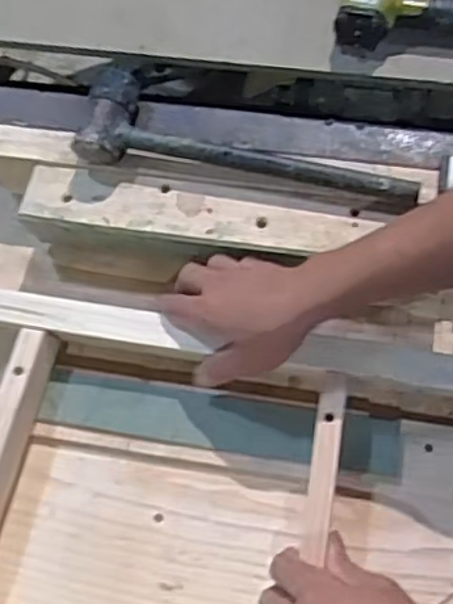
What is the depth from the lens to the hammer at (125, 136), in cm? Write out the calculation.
Edges: (89, 96), (414, 205)
True size across the view ~ 33.0 cm
Size in pixels = sqrt((414 - 89)**2 + (205 - 96)**2) = 343 px
Focal length ~ 730 px
Depth = focal length * true size / size in pixels = 730 * 33.0 / 343 = 70.2 cm
